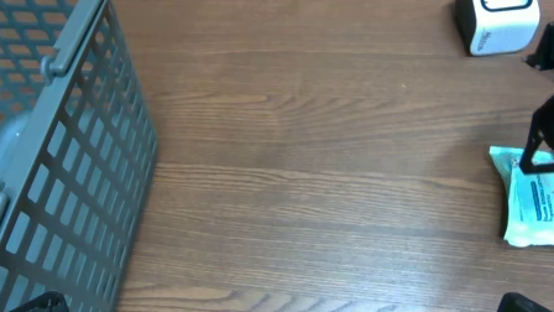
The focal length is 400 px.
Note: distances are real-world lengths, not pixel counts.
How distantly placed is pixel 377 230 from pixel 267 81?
0.275 metres

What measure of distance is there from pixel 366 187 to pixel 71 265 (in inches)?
13.58

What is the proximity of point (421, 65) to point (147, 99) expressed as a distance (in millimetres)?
413

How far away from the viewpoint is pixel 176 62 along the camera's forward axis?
640 millimetres

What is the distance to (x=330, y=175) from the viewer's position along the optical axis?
20.69 inches

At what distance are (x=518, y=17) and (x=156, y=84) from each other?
1.737 feet

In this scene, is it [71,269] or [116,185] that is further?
[116,185]

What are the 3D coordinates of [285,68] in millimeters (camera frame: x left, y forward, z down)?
(-12, 620, -133)

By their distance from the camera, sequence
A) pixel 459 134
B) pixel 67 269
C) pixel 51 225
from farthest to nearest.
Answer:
pixel 459 134 > pixel 67 269 > pixel 51 225

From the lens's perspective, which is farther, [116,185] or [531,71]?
[531,71]

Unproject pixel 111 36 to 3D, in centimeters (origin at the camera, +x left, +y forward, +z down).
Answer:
(14.9, 36.4, -10.7)

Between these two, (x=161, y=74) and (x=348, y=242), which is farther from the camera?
(x=161, y=74)

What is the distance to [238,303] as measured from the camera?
17.74 inches

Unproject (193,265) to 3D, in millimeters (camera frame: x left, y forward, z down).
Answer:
(100, 476, 131)

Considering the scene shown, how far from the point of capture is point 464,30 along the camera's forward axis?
614mm

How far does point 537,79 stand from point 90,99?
1.934 feet

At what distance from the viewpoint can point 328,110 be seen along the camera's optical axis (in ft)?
1.892

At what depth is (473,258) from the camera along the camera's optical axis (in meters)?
0.461

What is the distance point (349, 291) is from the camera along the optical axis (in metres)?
0.451

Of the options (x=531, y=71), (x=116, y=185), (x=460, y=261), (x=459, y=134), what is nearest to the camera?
(x=116, y=185)

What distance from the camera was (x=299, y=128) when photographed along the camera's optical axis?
1.854 feet

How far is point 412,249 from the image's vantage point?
1.544 feet

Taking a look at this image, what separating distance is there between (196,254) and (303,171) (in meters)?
0.173
